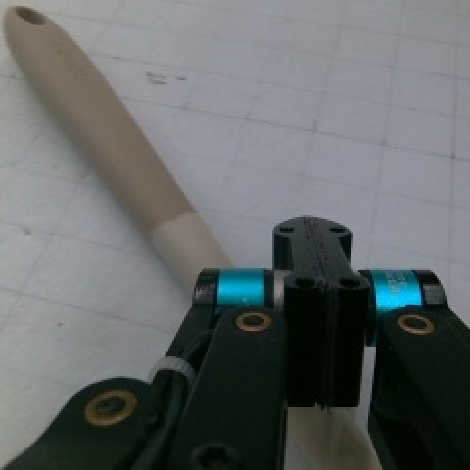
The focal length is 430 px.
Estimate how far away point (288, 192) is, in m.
0.136
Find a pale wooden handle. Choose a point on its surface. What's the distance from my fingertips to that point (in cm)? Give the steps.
Where the fingertips would meet: at (302, 263), depth ≈ 11.4 cm
Pale wooden handle: at (81, 98), depth ≈ 13.9 cm
Forward = object depth − fingertip depth = 13.9 − 11.4 = 2.5 cm
Right of the fingertips ≈ -7.0 cm
Down from the fingertips ≈ -5.2 cm
Total distance = √(forward² + right² + down²) = √(2.5² + (-7.0)² + (-5.2)²) = 9.1 cm
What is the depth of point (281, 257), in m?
0.088
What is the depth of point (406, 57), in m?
0.166
